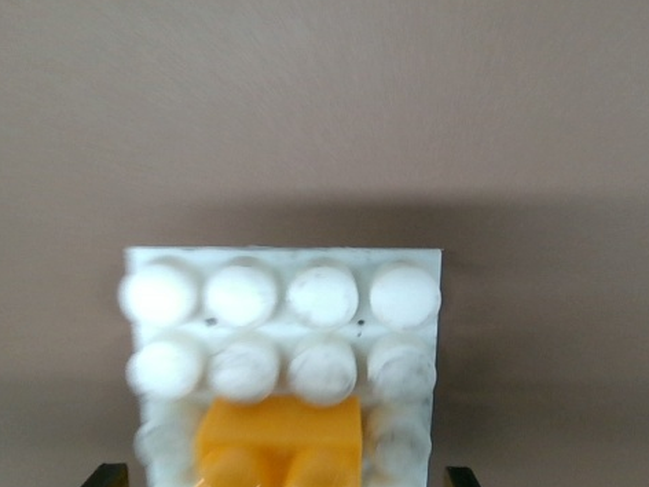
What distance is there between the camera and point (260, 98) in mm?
200

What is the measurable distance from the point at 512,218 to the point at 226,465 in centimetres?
13.9

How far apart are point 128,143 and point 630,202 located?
194 mm

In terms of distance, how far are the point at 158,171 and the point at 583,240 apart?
0.167 metres

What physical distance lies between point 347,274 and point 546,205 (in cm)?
8.2

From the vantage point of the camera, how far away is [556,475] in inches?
9.04

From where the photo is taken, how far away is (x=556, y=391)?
22.2 cm

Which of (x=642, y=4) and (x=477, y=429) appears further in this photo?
(x=477, y=429)

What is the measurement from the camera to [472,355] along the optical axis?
22.0cm

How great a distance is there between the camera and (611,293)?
0.214 meters

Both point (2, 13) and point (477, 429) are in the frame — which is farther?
point (477, 429)

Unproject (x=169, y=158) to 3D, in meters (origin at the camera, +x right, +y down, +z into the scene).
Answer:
(-0.059, -0.032, 0.205)

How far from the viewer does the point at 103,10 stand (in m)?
0.194

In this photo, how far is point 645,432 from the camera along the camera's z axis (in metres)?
0.226

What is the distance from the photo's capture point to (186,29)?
0.639 ft

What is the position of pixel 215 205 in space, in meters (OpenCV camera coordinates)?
(-0.043, -0.014, 0.209)

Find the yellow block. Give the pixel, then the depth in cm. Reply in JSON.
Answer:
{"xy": [279, 471], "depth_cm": 18.1}
